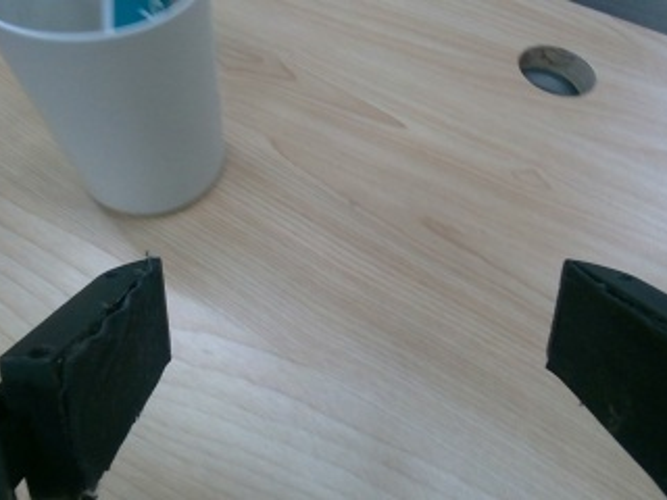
Looking at the point at (640, 236) and the point at (438, 434), the camera sits closer to the point at (438, 434).
Of the point at (219, 23) and the point at (447, 203), the one nearer the lens is the point at (447, 203).
In terms of distance to the camera, between the point at (363, 415) and the point at (253, 78) the larger belongs to the point at (253, 78).
The point at (595, 446) lies at roughly 17.8 centimetres from the camera.
The estimated distance from the point at (640, 236) to the point at (363, 415) is 17.0 centimetres.
